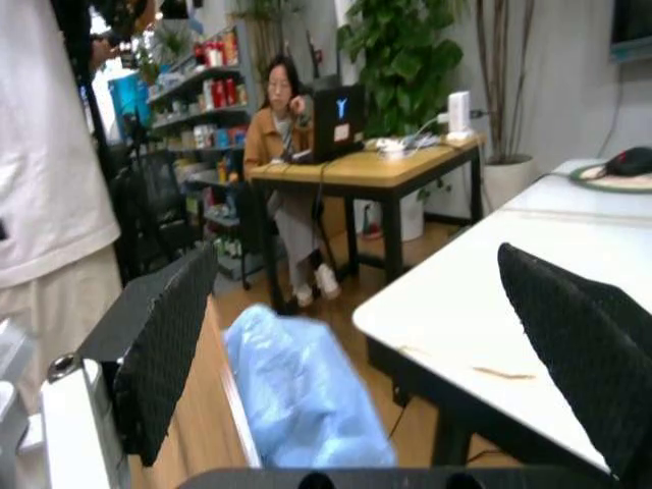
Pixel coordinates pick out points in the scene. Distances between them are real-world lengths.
[request] Between the spot at pixel [339, 72] and the spot at pixel [225, 185], what's the distance?
[reply] 1.45 m.
[request] Give the 3D distance separating the spot at pixel [538, 131] and the spot at pixel [245, 270].
[reply] 2.31 m.
[request] The spot at pixel [178, 320] from the spot at pixel [338, 113], distance?
[reply] 1.61 m.
[request] Between the spot at pixel [538, 131] and the spot at pixel [338, 113], which is at greater depth?
[reply] The spot at pixel [538, 131].
[request] In this photo, does the spot at pixel [225, 185] lie less than 5 m from the point the shot was taken from? Return a boolean.
[reply] True
[request] how far past the spot at pixel [245, 270] is the spot at pixel [339, 72], depth-wise
[reply] 0.64 m.
